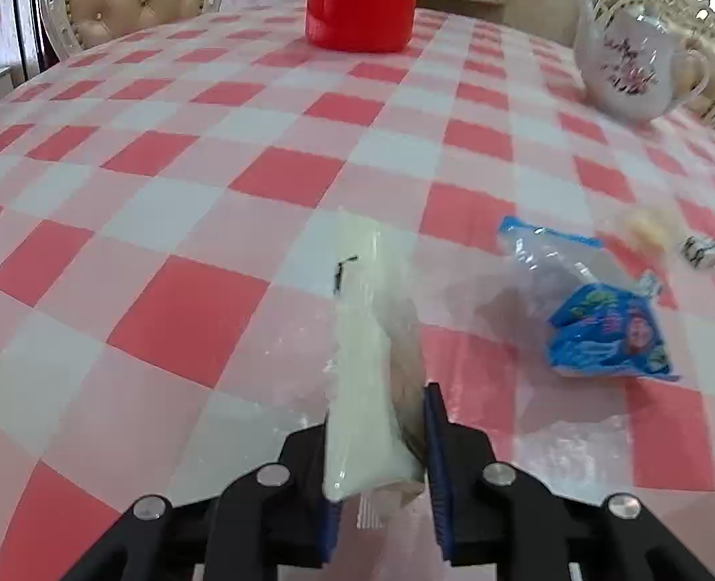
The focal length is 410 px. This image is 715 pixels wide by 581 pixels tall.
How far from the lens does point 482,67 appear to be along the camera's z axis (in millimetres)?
454

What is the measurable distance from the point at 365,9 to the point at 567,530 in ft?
1.65

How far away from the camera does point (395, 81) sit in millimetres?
376

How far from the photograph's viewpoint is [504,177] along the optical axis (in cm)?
26.3

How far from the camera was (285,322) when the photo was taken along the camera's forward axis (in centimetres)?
16.7

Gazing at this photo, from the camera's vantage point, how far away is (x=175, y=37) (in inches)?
19.69

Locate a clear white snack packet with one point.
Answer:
[364, 365]

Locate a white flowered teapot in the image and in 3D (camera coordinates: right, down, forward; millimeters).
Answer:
(635,57), at (319, -278, 345)

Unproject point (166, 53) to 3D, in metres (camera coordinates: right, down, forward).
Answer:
(-0.257, -0.310, 0.437)

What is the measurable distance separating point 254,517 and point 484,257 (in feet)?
0.57

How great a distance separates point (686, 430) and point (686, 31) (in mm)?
1328

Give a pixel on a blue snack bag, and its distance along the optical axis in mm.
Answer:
(591,318), 130 mm

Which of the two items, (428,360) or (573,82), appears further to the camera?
(573,82)

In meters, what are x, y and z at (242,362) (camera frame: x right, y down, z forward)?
(-0.044, 0.027, 0.152)

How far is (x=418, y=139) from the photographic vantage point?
0.29 meters

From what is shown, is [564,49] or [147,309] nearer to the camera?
[147,309]

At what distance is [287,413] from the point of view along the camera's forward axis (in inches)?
5.50

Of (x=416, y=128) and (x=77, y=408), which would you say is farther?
(x=416, y=128)

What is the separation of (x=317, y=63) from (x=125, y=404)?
15.54 inches

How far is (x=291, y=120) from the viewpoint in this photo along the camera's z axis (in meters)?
0.29
